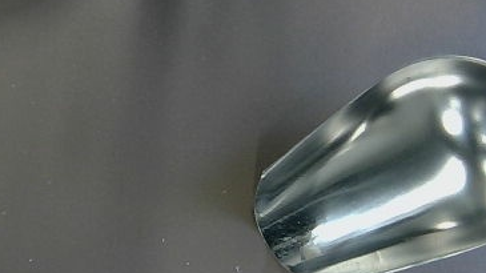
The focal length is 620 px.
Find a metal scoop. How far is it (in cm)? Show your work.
Location: (430, 165)
Opposite edges: (399, 71), (451, 254)
Size in pixels = sqrt((451 - 399)^2 + (254 - 71)^2) = 190 px
Real size ≈ 10.0 cm
Depth = focal length * real size / size in pixels = 620 * 10.0 / 190 = 32.6 cm
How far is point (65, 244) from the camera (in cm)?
34.3
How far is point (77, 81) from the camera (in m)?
0.354
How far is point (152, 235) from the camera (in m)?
0.342
